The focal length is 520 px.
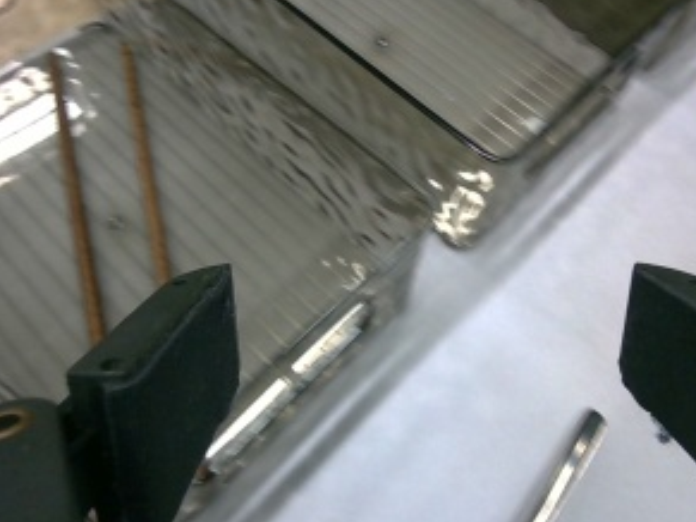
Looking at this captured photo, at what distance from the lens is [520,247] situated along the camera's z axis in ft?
0.836

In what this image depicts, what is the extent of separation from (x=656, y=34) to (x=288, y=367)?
0.223m

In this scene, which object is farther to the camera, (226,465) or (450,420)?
(450,420)

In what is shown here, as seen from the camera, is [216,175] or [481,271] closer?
[481,271]

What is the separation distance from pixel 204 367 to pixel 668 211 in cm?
26.8

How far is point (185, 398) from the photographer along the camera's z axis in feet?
0.257

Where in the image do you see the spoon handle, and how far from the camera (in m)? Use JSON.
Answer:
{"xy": [565, 477], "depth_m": 0.208}

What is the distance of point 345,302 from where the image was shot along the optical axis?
0.166m

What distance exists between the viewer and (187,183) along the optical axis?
0.271 meters

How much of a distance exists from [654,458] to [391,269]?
0.145 m

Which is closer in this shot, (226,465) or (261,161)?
(226,465)

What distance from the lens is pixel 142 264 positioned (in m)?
0.251

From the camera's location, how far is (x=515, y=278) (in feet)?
0.812

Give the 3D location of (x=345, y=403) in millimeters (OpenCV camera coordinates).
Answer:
(-1, 61, 223)

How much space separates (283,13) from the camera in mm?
225

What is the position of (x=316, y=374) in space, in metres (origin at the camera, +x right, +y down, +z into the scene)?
(-0.011, 0.043, 0.200)

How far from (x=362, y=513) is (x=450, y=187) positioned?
0.136 metres

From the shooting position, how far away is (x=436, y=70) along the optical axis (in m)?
0.305
